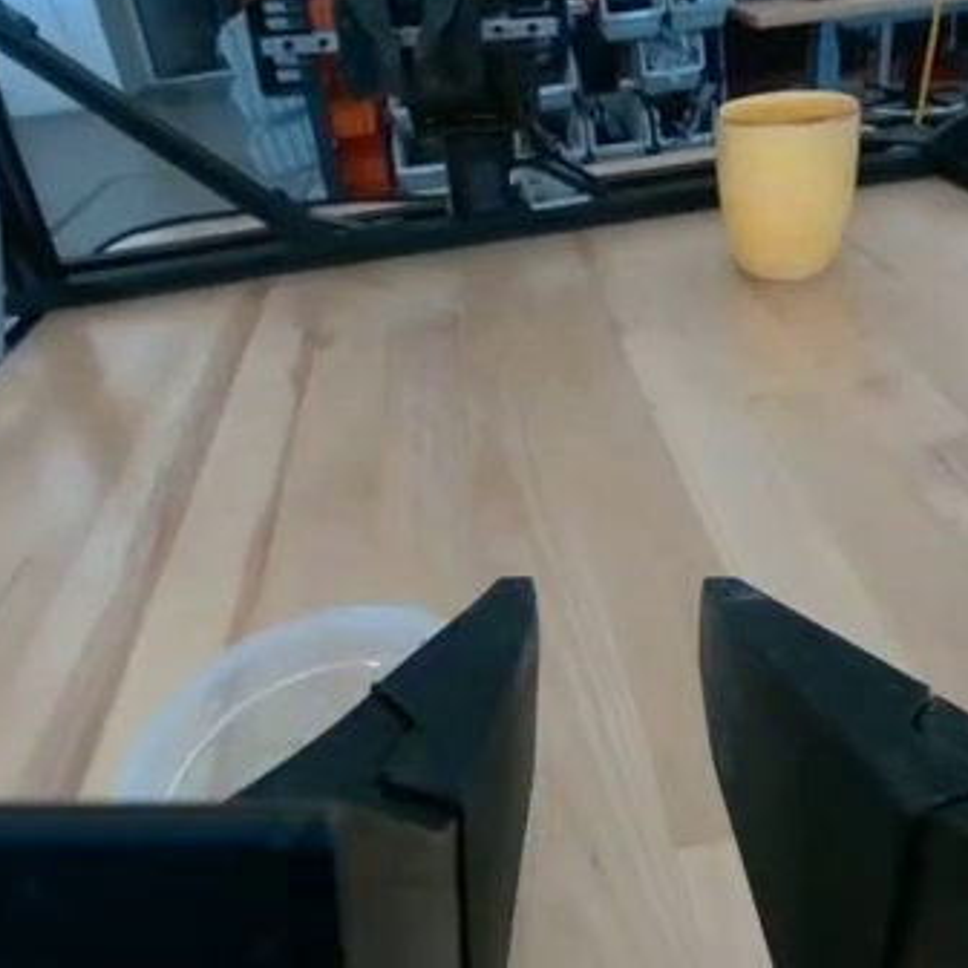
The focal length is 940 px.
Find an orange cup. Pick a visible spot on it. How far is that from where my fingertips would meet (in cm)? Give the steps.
Where the fingertips would meet: at (615, 615), depth ≈ 10.9 cm
Orange cup: at (785, 180), depth ≈ 55.9 cm
Ahead = object depth - fingertip depth = 55.9 - 10.9 = 45.0 cm
Right of the fingertips ≈ 14.5 cm
Down from the fingertips ≈ -18.4 cm
Total distance = √(ahead² + right² + down²) = √(45.0² + 14.5² + (-18.4)²) = 50.7 cm
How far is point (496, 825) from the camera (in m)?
0.07
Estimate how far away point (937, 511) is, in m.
0.38
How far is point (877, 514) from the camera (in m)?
0.39
